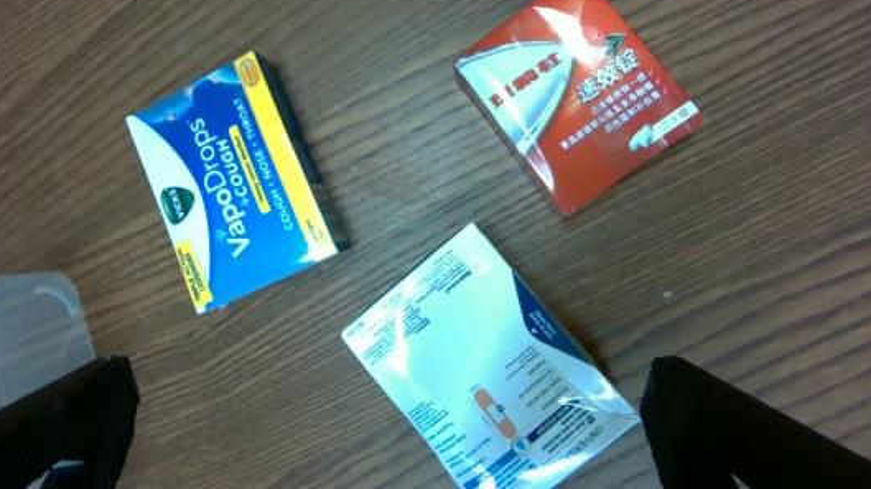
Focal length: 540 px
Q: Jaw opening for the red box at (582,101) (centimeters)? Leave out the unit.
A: 7.1
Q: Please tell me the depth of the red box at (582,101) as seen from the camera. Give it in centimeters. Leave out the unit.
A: 23.4
